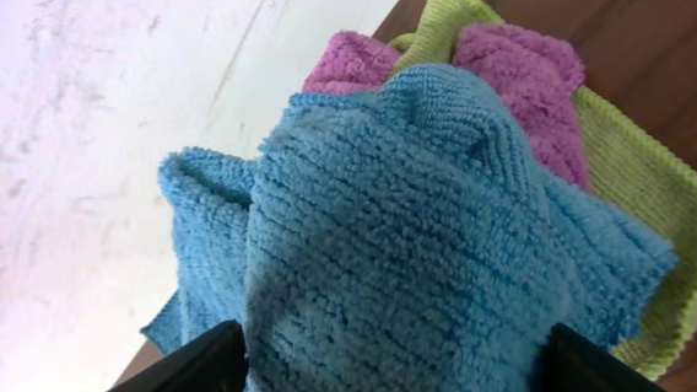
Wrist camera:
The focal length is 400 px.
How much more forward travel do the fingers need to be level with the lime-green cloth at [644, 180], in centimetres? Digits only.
4
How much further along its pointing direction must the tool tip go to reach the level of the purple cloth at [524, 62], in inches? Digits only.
3
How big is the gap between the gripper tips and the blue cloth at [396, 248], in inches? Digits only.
1
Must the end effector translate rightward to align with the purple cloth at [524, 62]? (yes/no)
Yes
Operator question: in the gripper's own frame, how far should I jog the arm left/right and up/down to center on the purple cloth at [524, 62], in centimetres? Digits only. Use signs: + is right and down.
(5, -6)
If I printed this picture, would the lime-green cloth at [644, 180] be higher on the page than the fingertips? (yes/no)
Yes
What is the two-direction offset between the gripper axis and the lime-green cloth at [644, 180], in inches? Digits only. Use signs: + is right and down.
(3, -1)
